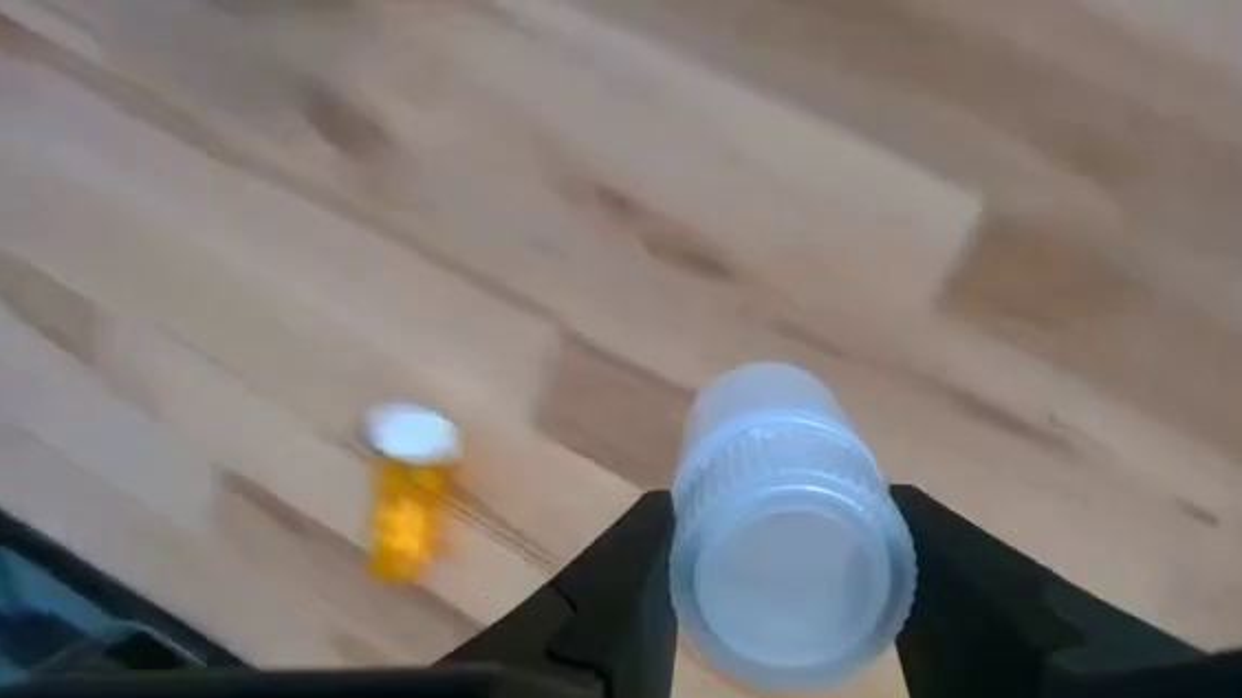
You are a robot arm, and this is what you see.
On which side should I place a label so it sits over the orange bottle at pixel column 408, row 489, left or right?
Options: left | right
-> left
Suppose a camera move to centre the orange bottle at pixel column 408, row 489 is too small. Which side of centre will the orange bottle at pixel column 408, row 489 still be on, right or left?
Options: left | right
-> left
